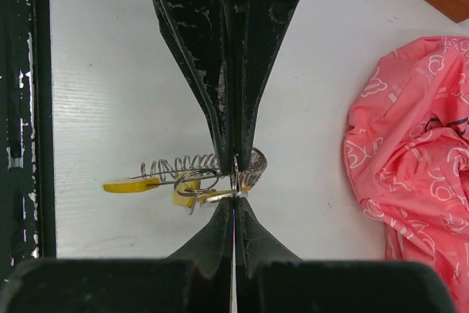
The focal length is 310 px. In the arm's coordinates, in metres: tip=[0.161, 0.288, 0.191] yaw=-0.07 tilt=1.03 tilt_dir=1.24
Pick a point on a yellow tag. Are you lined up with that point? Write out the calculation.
Yellow tag: at (123, 186)
Going straight down, the gripper lands at: (165, 199)
Offset right in the image ~ -0.050 m
Offset up in the image ~ 0.009 m
Image right, in the arm's axes = (cos(yaw), sin(yaw)) = (cos(-0.07), sin(-0.07)) = (0.998, -0.070)
Image up, in the arm's axes = (-sin(yaw), cos(yaw)) = (0.070, 0.998)
Move = offset right * image right + offset up * image up = -0.050 * (0.998, -0.070) + 0.009 * (0.070, 0.998) = (-0.049, 0.012) m
Goal = tip + move = (0.161, 0.288) + (-0.049, 0.012) = (0.112, 0.300) m
Distance to move = sqrt((-0.049)**2 + 0.012**2) = 0.050 m
Lined up (within 0.02 m)? 0.050 >= 0.02, so no
